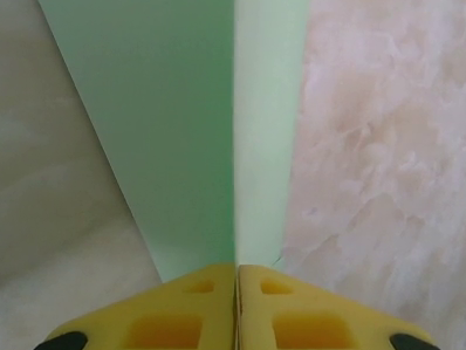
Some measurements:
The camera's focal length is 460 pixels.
which way to nudge the arm for the pale green paper near (185, 68), left or right
=> Left for the pale green paper near (185, 68).
How far to go forward till I'm level with the pale green paper near (185, 68), in metres?
=> About 0.036 metres along the axis.
wrist view, how much up or down to line the jaws with the pale green paper near (185, 68), in metres?
=> You need 0.034 metres up.
